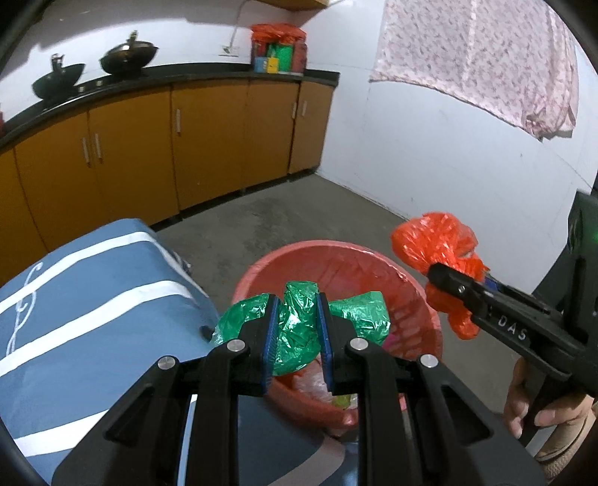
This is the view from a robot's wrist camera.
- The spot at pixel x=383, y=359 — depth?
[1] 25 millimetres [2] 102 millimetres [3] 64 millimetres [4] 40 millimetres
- 3
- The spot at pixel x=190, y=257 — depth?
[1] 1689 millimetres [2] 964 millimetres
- 2
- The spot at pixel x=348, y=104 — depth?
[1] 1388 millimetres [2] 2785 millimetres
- 1
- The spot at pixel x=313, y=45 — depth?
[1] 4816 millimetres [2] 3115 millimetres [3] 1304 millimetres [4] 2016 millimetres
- 3
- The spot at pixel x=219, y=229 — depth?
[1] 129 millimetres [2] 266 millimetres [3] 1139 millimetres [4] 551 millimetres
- 3
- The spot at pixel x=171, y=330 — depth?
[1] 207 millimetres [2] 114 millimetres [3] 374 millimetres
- 1
